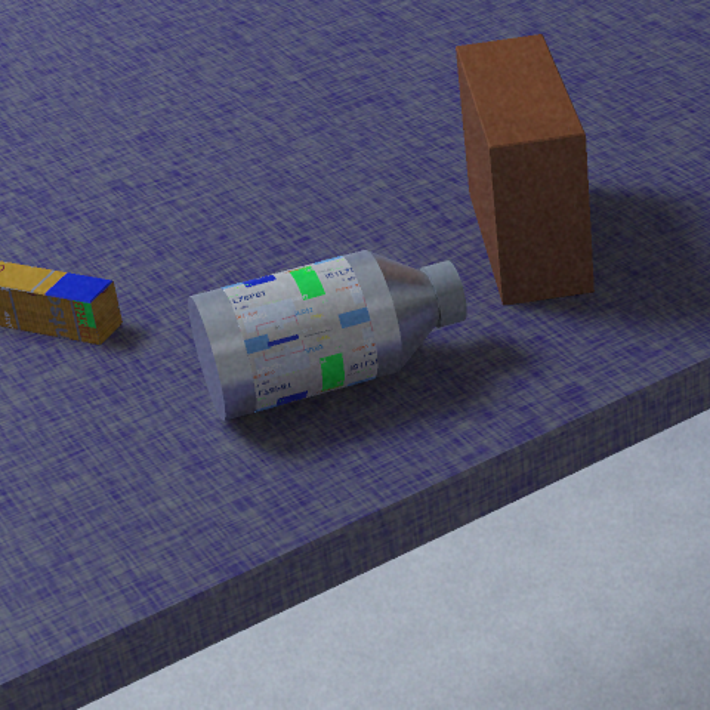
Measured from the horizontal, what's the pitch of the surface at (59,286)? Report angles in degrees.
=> 0
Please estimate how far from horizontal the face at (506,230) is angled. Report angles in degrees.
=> 90
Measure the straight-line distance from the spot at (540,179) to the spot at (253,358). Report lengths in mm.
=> 168
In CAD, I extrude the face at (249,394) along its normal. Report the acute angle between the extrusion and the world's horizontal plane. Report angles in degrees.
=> 11
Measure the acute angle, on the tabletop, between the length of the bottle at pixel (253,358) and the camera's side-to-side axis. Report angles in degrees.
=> 18
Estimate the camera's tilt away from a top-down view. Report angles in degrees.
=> 56
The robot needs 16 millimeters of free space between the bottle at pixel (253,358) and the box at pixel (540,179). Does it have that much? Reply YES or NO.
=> YES.
